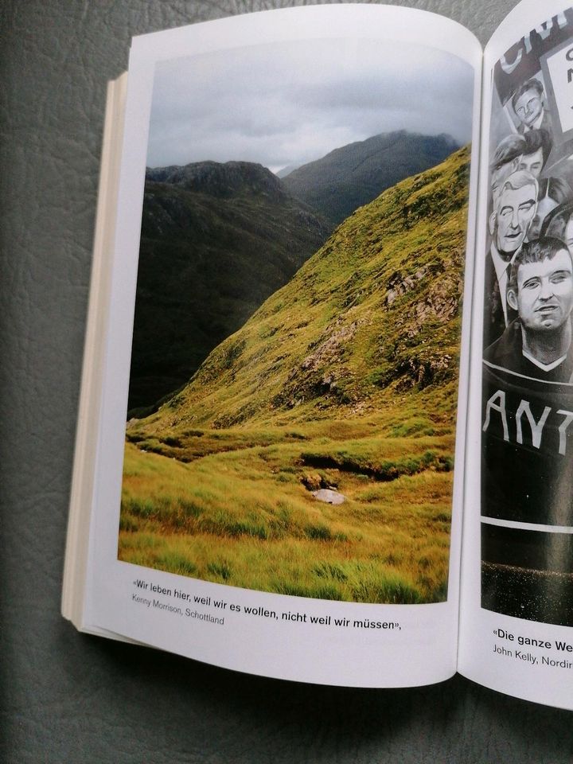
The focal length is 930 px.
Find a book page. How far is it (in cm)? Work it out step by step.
Position in the image: (291, 348)
Opposite edges: (272, 673), (305, 9)
Span in pixels = sqrt((305 - 272)**2 + (673 - 9)**2) = 665 px
Physical span ~ 19.8 cm
Distance = focal length * physical span / span in pixels = 930 * 19.8 / 665 = 27.7 cm
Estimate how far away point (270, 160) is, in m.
0.285
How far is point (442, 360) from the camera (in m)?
0.272
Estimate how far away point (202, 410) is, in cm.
28.4
